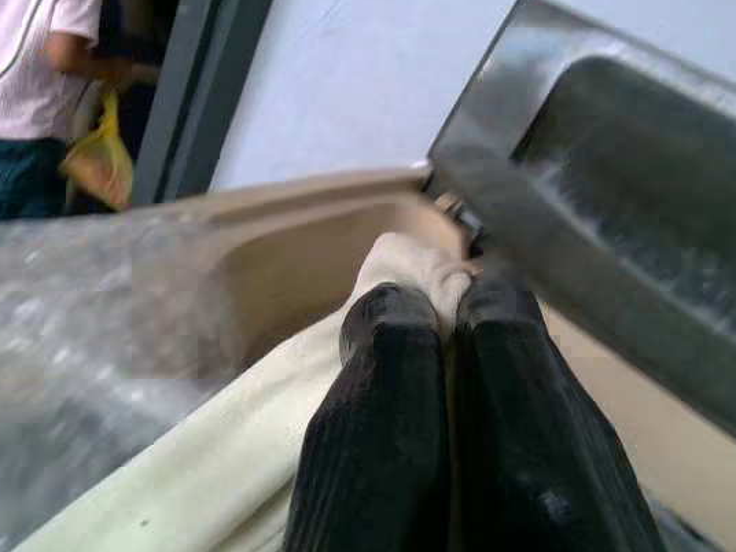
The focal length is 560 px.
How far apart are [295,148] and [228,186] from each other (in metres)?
0.12

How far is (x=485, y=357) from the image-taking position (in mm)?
71

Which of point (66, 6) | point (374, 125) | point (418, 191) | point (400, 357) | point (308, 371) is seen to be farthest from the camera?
point (66, 6)

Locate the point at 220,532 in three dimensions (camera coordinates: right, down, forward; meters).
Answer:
(-0.020, 0.036, 0.079)

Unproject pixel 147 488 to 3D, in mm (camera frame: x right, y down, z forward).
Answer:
(-32, 31, 84)

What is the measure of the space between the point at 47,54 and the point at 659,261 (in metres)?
1.25

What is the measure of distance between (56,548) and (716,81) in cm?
40.8

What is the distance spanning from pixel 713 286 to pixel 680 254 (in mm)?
28

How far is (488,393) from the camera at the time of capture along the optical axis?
0.218 feet

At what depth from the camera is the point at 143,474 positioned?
8.6cm

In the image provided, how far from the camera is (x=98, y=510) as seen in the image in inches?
3.25

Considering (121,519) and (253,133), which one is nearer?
(121,519)

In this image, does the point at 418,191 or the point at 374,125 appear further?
the point at 374,125

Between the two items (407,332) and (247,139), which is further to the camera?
(247,139)

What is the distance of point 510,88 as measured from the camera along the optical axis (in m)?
0.38

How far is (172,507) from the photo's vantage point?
82mm

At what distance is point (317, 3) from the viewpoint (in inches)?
24.31

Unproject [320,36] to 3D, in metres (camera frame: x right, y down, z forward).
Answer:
(-0.053, -0.269, 0.620)

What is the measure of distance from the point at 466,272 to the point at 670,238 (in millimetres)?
317

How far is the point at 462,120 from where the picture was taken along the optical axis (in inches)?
15.09

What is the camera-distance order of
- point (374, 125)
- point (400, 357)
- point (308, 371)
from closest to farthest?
point (400, 357), point (308, 371), point (374, 125)

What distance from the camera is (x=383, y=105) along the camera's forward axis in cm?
58.7

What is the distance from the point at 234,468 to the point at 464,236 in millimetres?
283
